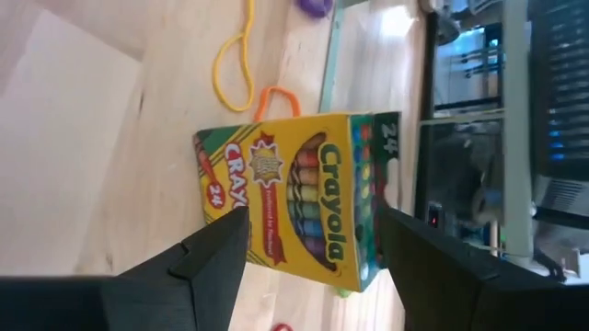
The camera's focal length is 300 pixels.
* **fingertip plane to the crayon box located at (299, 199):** 0.7 in
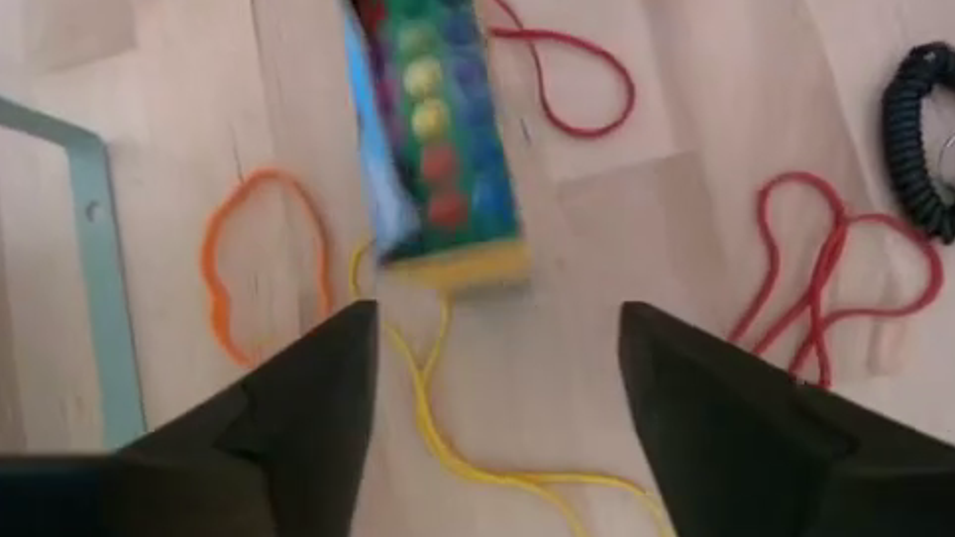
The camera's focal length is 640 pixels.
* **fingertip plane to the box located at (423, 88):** 1.1 in
